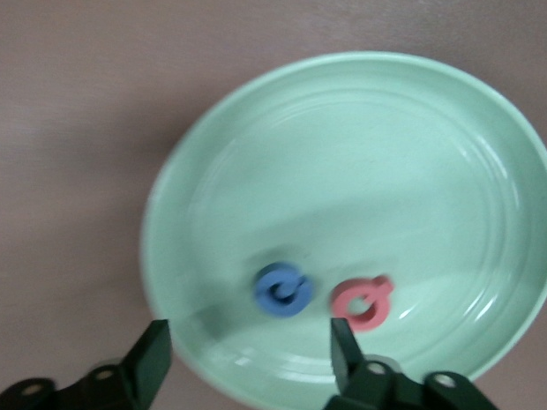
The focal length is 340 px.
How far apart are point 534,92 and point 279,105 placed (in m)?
0.12

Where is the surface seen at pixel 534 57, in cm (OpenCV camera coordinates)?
(11.9, -6.7, 15.5)

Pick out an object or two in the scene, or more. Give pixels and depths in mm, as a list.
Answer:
- mint green plate [411,152]: 166 mm

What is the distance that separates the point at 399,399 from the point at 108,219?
16.0cm

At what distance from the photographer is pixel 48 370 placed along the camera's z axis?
222 millimetres

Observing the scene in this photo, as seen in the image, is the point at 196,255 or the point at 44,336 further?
the point at 44,336

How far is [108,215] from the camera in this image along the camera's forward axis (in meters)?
0.18

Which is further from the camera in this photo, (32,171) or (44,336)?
(44,336)

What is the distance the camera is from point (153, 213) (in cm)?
15.5

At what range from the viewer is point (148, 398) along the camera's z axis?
12.4 centimetres

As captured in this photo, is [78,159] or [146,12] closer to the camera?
[146,12]

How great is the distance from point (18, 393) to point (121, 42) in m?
0.14

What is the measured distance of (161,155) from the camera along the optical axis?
0.17 meters

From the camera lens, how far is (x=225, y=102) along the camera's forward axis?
138mm

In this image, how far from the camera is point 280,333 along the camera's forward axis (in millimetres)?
202

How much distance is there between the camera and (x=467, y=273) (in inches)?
7.35

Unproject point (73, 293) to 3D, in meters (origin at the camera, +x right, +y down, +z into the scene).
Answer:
(-0.119, 0.053, 0.201)

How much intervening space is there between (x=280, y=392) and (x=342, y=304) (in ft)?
0.22
